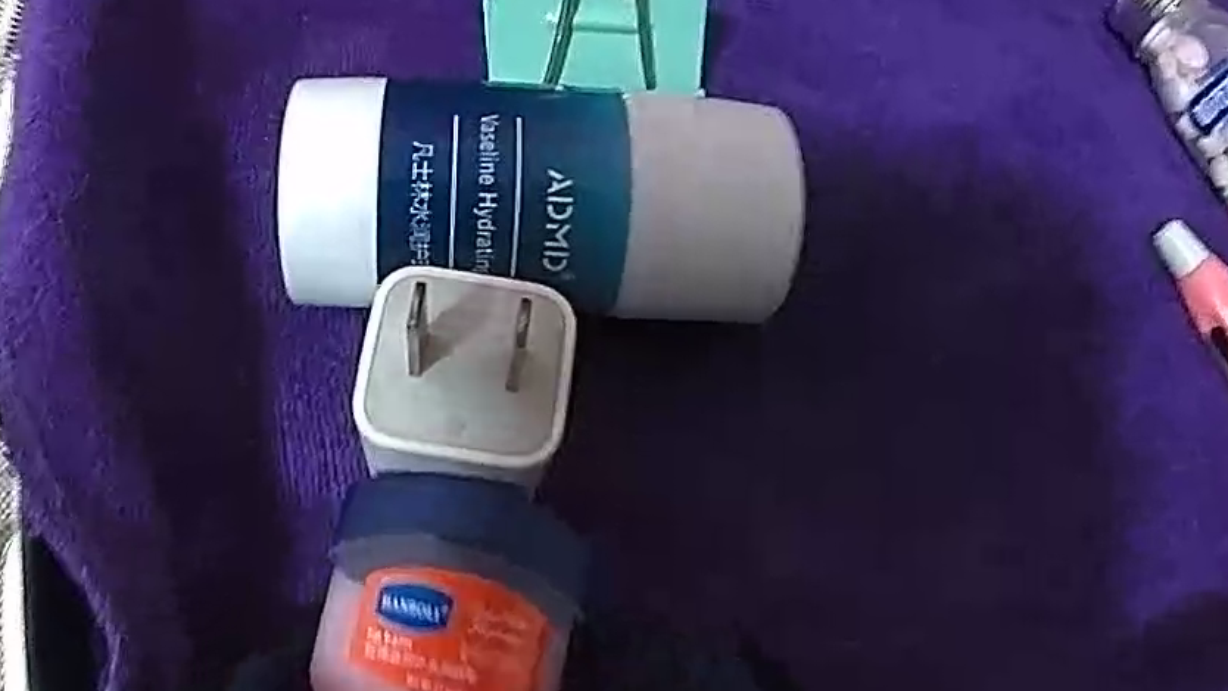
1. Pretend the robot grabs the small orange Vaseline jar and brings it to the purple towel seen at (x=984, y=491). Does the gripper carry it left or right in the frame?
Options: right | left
right
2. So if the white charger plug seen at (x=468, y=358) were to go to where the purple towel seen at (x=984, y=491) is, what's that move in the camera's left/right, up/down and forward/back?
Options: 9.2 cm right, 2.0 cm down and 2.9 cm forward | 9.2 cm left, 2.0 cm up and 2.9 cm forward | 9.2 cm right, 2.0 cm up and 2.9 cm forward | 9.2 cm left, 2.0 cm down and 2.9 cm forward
9.2 cm right, 2.0 cm down and 2.9 cm forward
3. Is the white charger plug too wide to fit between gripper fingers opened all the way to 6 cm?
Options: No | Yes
No
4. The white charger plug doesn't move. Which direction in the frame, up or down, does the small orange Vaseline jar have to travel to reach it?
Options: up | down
up
